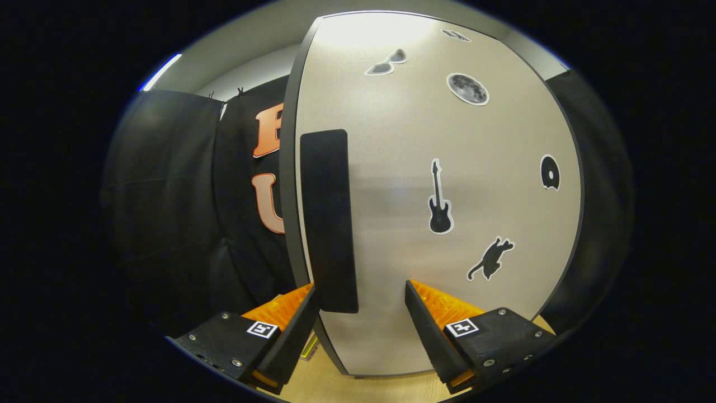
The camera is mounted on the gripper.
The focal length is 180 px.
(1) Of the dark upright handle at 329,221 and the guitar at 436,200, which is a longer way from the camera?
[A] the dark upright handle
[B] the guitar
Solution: [B] the guitar
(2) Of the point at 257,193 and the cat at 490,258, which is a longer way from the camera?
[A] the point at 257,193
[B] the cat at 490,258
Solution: [A] the point at 257,193
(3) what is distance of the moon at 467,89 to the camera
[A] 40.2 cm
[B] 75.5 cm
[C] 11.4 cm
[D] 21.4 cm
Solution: [C] 11.4 cm
